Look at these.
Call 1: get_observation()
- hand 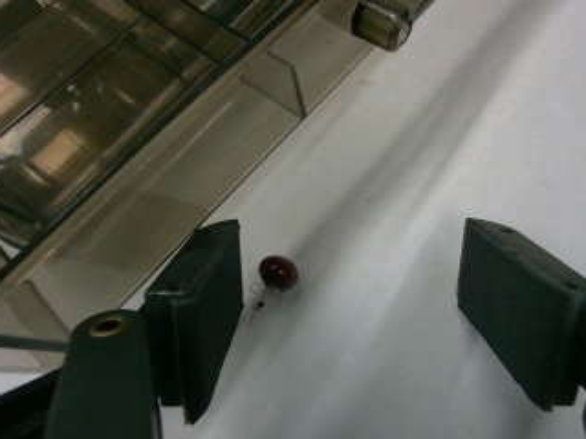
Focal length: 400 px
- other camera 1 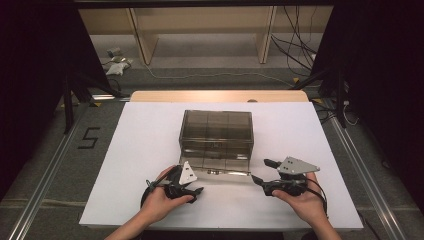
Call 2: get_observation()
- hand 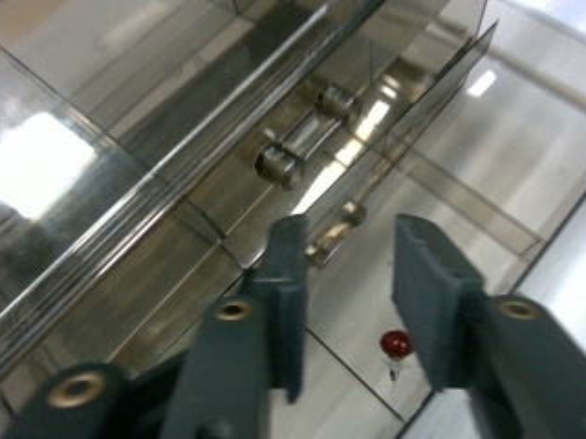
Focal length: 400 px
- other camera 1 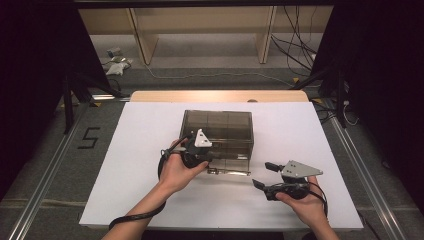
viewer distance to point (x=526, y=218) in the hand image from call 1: 11 cm.
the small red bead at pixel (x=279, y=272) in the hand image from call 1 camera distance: 11 cm.
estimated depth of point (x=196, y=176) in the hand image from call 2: 9 cm.
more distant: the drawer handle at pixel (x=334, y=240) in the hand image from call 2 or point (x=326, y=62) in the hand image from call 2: The drawer handle at pixel (x=334, y=240) in the hand image from call 2.
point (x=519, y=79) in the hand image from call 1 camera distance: 13 cm.
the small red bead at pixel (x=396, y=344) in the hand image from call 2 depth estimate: 16 cm.
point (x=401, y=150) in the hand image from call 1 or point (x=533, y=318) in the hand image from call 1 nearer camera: Point (x=533, y=318) in the hand image from call 1.
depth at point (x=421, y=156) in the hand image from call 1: 12 cm.
